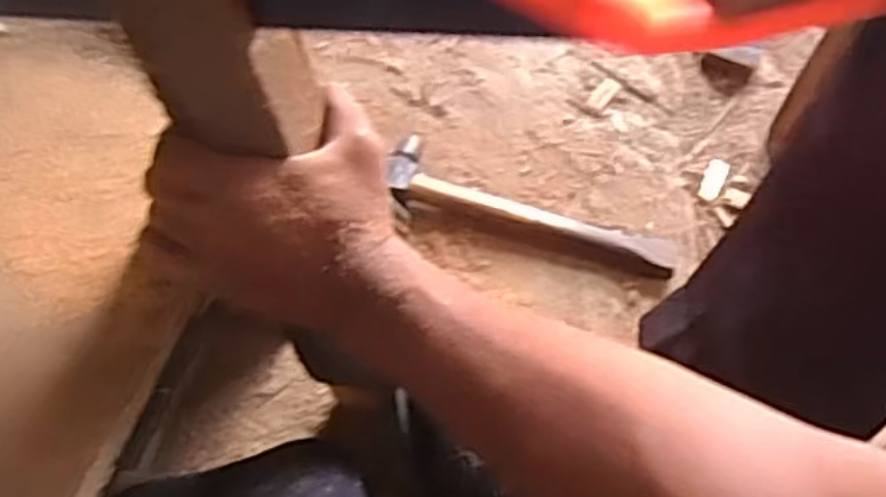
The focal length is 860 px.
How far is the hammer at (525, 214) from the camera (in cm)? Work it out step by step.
Edge pixels: (390, 154), (670, 272)
Real size parallel to the image plane ~ 25.2 cm
Apparent size = sqrt((670 - 390)**2 + (272 - 154)**2) = 304 px
Distance from the camera = focal length * real size / apparent size = 860 * 25.2 / 304 = 71.3 cm
